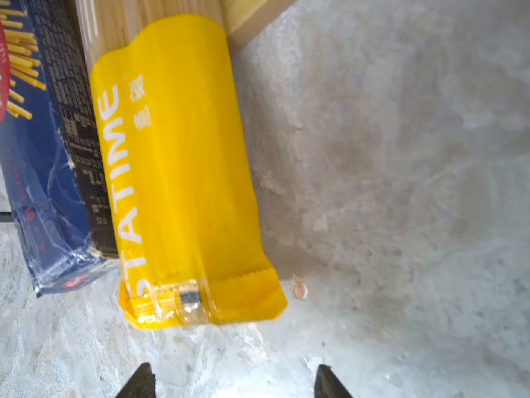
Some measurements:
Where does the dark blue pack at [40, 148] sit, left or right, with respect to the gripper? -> left
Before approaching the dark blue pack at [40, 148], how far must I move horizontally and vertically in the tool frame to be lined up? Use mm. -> left by 110, up by 64
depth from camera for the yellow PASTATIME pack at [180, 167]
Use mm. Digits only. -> 107
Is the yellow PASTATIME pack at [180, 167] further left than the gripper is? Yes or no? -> yes
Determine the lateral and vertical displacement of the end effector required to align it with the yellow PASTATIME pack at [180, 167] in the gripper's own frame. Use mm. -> left by 27, up by 62
